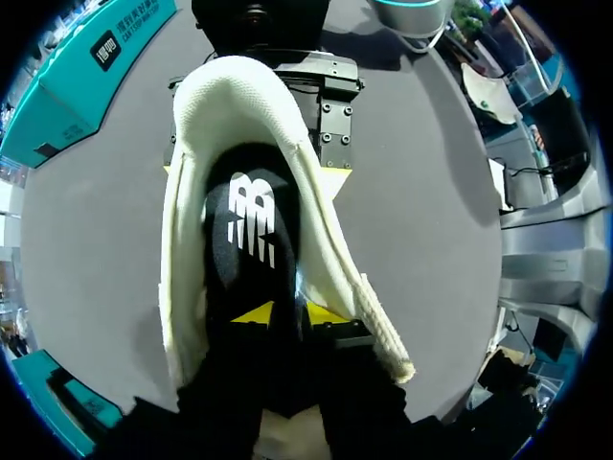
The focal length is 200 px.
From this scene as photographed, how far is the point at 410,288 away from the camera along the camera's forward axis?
0.178 metres

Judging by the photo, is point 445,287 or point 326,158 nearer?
point 326,158

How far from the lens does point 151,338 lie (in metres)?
0.139

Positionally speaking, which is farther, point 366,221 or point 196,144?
point 366,221

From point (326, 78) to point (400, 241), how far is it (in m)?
0.157

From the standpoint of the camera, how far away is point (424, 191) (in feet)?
0.627

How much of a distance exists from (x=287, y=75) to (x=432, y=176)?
19.2cm

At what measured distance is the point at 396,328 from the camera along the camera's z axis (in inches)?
6.80

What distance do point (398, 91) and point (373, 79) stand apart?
40 millimetres

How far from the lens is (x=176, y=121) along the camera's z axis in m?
0.056

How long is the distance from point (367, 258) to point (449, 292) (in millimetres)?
130

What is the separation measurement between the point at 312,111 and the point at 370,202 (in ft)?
0.356

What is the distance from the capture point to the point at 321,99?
4.36 inches

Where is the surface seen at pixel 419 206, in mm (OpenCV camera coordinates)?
(126, -24, 188)

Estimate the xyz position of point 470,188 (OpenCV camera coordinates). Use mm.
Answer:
(241, -58, 206)

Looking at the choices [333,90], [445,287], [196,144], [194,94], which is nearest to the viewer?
[194,94]

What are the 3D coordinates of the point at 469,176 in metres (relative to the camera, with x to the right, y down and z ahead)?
(0.245, -0.076, 0.208)

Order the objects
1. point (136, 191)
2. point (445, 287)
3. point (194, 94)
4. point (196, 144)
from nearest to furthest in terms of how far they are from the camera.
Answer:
point (194, 94) → point (196, 144) → point (136, 191) → point (445, 287)

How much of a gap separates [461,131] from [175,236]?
0.375 meters

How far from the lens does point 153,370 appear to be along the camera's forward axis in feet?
0.438

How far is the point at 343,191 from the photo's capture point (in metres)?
0.177

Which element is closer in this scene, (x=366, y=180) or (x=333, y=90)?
(x=333, y=90)

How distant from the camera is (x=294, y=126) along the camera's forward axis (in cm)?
6.6
